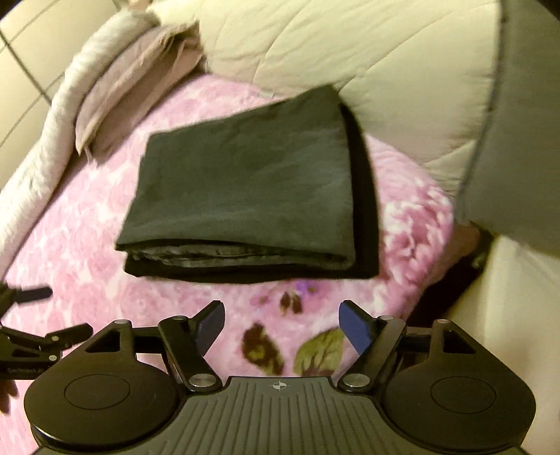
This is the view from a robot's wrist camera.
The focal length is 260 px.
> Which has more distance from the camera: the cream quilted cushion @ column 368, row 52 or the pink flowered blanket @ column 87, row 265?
pink flowered blanket
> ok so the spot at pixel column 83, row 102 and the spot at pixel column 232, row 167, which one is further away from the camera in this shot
spot at pixel column 83, row 102
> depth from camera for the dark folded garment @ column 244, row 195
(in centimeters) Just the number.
30.4
